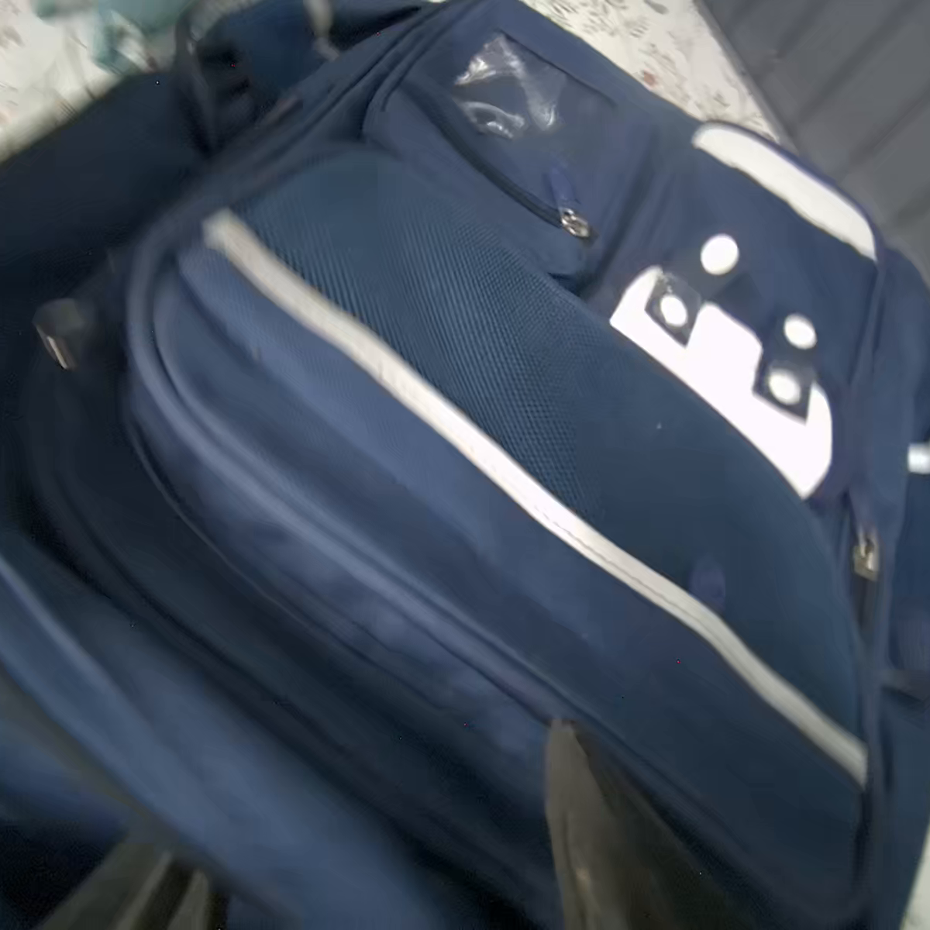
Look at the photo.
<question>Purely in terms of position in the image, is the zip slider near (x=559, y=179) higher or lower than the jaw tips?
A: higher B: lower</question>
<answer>A</answer>
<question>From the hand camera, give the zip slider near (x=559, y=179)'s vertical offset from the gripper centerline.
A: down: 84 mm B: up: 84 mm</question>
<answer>B</answer>
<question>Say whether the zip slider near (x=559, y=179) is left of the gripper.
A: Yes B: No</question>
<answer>B</answer>
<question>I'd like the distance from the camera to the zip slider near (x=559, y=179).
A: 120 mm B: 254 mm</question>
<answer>B</answer>
